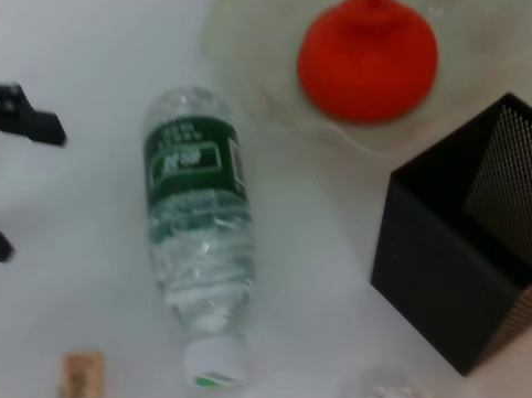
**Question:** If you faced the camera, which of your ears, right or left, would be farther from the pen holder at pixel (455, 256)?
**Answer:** Right

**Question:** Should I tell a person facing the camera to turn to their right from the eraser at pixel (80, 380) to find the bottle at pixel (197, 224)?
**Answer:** No

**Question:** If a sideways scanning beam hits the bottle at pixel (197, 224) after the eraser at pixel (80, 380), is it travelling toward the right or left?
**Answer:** Right

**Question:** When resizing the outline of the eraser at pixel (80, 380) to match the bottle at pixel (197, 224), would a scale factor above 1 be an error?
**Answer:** No

